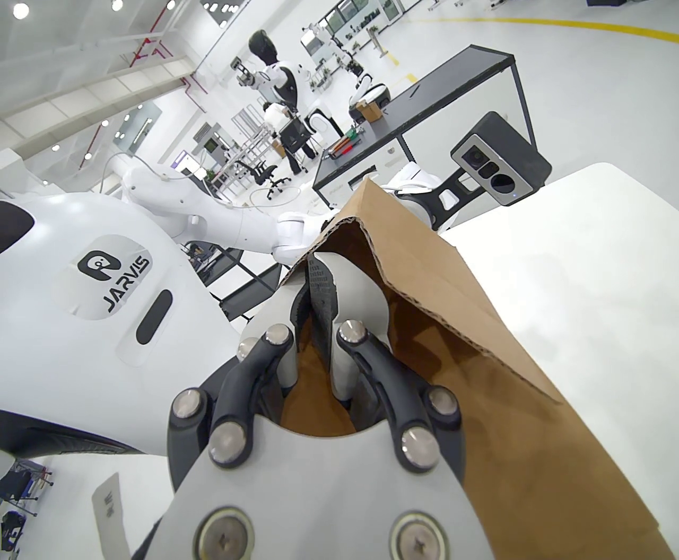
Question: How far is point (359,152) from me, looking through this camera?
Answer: 0.93 metres.

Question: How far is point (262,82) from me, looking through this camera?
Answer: 1.47 metres.

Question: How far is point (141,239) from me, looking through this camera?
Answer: 0.29 metres.

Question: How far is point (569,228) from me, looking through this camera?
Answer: 0.52 metres.

